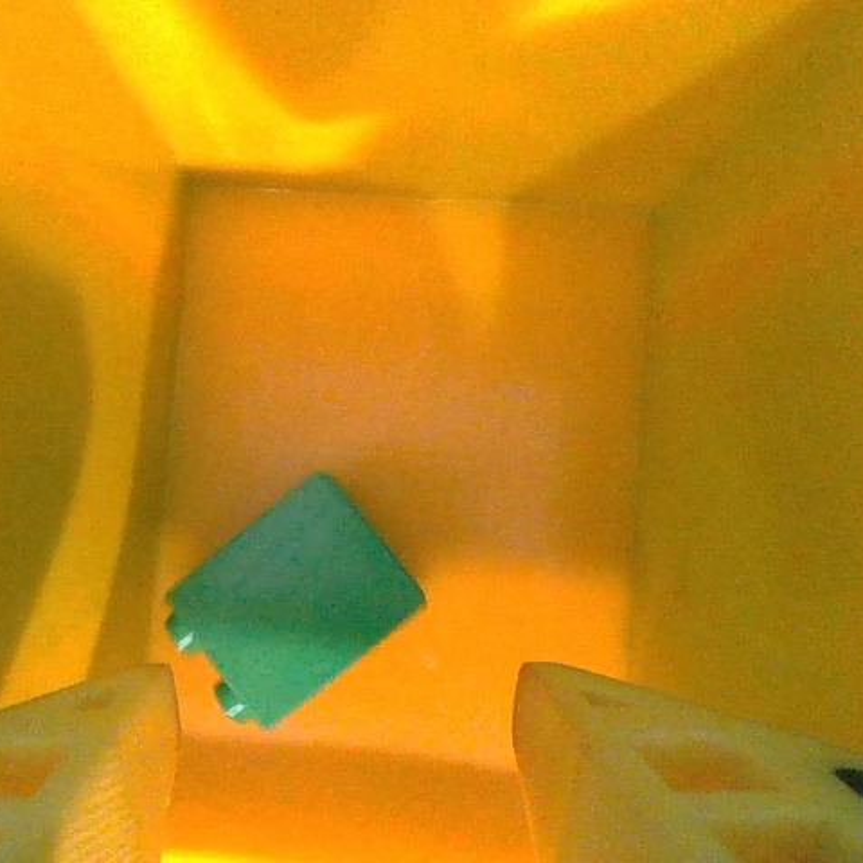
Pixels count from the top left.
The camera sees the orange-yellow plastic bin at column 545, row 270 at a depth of 146 mm.
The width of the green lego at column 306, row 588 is 39 mm.
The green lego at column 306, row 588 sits 131 mm from the camera.
